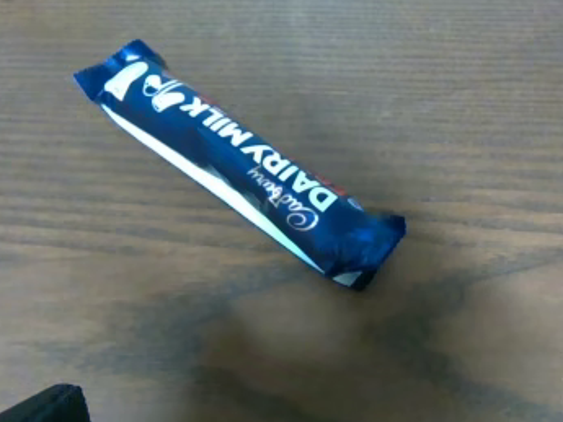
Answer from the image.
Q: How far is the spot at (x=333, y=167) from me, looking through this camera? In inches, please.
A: 8.9
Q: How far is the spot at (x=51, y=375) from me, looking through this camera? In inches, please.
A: 7.8
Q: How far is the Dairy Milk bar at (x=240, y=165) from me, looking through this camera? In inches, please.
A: 8.0
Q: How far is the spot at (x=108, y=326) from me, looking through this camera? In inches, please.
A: 8.0
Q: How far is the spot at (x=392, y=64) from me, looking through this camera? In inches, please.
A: 9.8
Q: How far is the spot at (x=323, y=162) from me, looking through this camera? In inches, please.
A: 9.0
